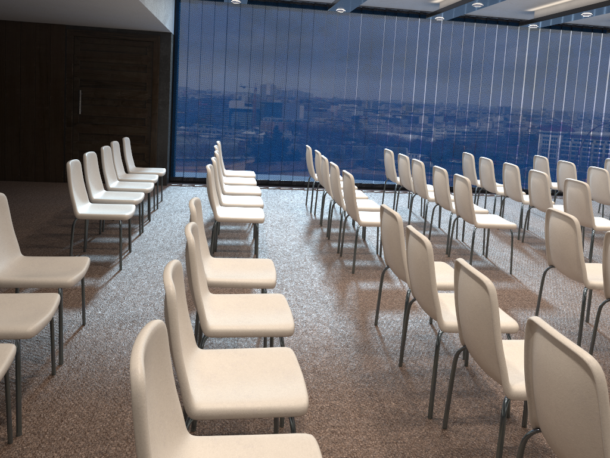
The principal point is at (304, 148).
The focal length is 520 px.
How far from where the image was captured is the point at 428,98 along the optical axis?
30.2 feet

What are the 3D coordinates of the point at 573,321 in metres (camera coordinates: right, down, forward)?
(2.03, 1.30, 3.94)

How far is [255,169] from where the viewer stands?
892cm

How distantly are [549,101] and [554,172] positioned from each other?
1335mm

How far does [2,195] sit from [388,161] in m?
5.18

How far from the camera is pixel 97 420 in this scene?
245 cm

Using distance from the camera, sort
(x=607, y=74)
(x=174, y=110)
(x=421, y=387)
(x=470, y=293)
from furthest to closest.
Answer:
(x=607, y=74) > (x=174, y=110) > (x=421, y=387) > (x=470, y=293)

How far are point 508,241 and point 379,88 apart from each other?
3746 millimetres

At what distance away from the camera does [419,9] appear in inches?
348

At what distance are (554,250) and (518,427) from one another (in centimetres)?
140

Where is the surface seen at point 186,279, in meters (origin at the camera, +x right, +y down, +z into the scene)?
(-0.98, 1.09, 4.35)

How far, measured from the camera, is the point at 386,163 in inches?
292

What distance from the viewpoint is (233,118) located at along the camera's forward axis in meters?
8.78

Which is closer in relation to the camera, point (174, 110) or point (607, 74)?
point (174, 110)

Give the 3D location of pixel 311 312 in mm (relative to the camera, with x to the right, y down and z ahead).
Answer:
(46, 1202, 3832)

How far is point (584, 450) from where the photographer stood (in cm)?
150

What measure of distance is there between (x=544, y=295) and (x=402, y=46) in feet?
18.1

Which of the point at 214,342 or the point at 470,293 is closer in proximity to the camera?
the point at 470,293

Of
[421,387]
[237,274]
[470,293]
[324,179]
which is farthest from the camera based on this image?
[324,179]

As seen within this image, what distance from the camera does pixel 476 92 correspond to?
9.32 m

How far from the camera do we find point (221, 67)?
8663mm

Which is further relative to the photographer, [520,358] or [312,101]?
[312,101]

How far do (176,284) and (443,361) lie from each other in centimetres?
194
